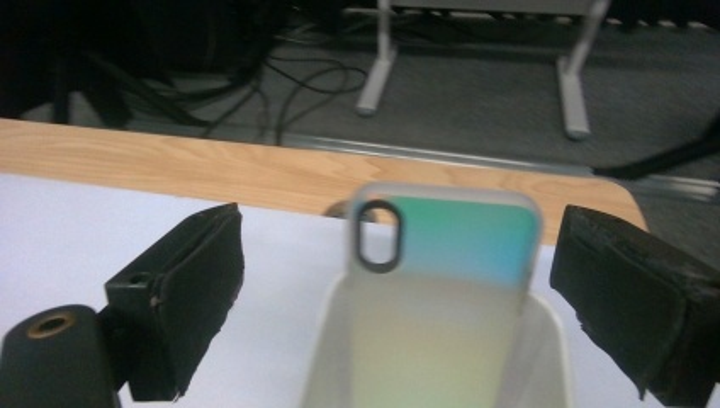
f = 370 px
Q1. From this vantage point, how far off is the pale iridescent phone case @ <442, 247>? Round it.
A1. about 14 centimetres

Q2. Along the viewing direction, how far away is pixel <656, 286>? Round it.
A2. about 6 centimetres

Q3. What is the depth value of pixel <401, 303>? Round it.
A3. about 16 centimetres

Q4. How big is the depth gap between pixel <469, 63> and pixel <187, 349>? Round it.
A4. about 154 centimetres

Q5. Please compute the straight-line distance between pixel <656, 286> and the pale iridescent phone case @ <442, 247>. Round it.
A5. about 8 centimetres

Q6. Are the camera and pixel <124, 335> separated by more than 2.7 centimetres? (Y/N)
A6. Y

